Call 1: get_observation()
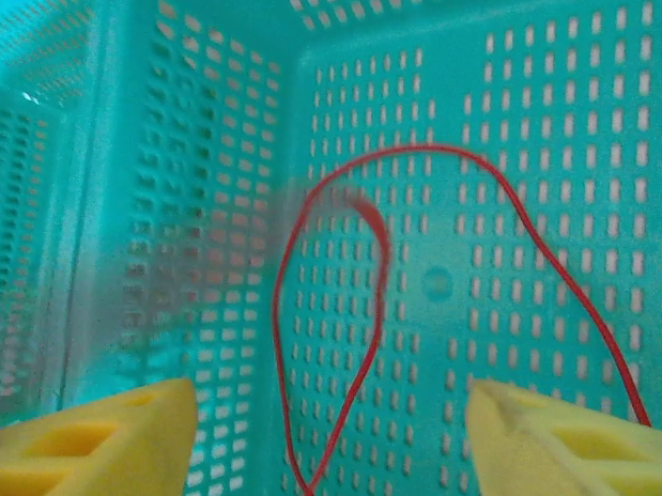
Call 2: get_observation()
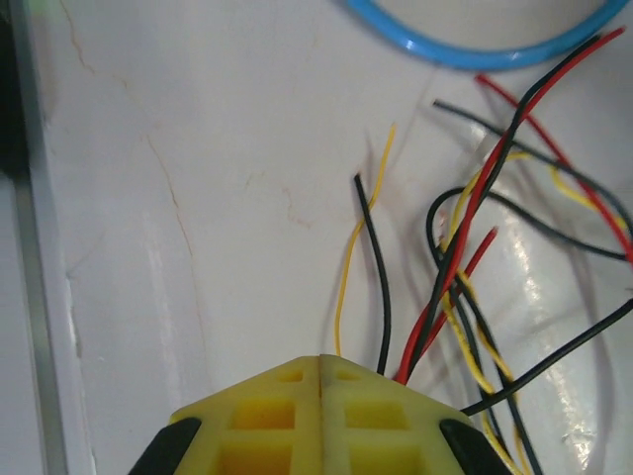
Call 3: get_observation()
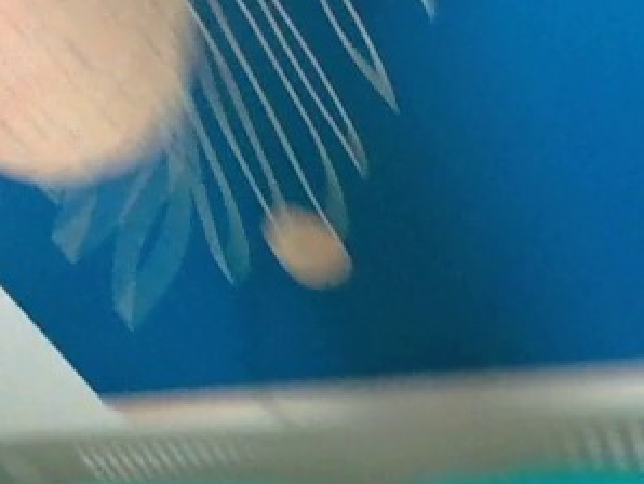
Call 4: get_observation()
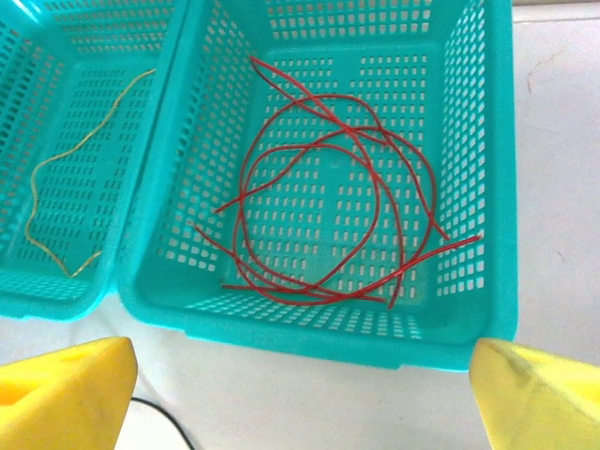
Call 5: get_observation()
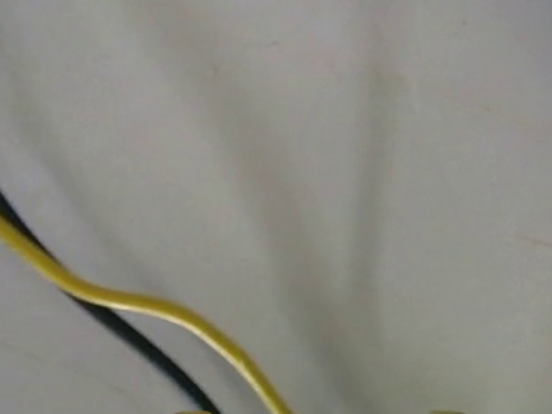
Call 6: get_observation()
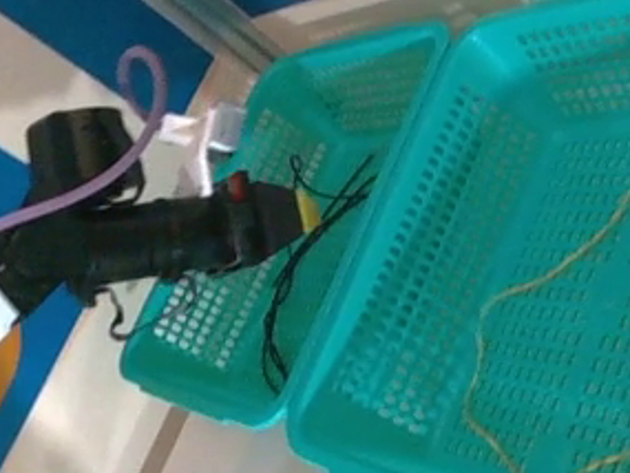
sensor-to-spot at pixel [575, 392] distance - 55 cm
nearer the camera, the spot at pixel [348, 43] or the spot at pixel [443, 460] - the spot at pixel [443, 460]
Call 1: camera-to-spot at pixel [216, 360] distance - 23 cm
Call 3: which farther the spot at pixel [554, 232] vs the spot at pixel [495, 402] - the spot at pixel [495, 402]
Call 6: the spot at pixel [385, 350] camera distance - 61 cm
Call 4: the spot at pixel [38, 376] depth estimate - 7 cm
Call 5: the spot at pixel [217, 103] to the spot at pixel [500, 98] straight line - 5 cm
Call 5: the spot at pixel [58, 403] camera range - 13 cm
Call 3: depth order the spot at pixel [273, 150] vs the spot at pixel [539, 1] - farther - the spot at pixel [273, 150]
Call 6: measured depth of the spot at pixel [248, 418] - 61 cm
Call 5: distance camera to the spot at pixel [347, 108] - 12 cm
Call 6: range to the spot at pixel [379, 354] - 61 cm
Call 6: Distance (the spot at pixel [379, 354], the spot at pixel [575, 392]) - 13 cm
